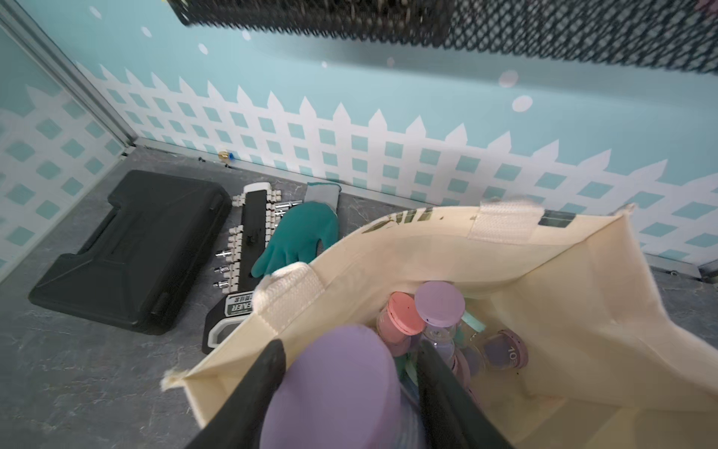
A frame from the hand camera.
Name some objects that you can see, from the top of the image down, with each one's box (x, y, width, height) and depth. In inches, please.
- black plastic tool case: [29, 170, 202, 164]; 14.1 in
- teal glove: [251, 202, 87, 76]; 16.7 in
- beige fabric bag: [175, 203, 543, 246]; 7.3 in
- pink lid jar: [377, 292, 48, 52]; 9.9 in

